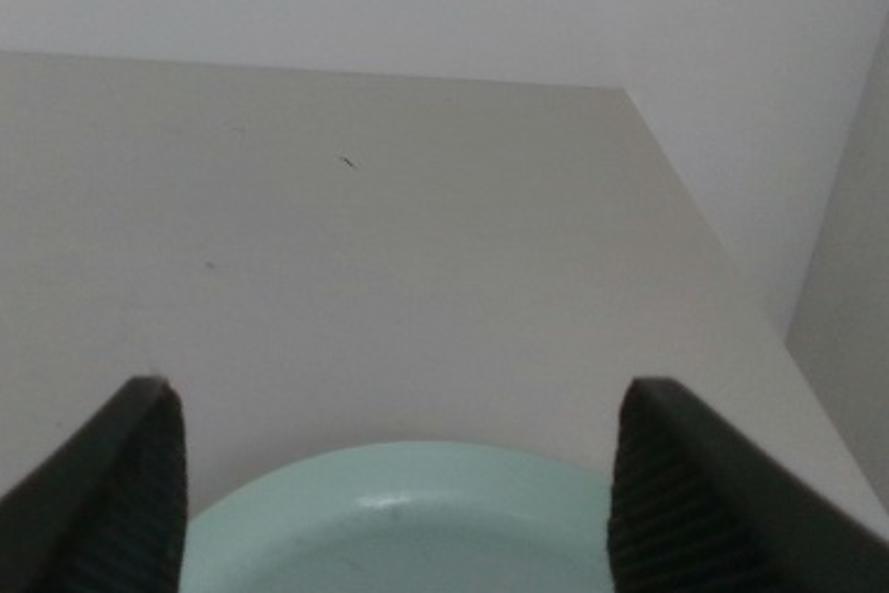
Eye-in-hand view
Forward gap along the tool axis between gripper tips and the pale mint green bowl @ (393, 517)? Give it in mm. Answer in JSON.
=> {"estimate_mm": 170}
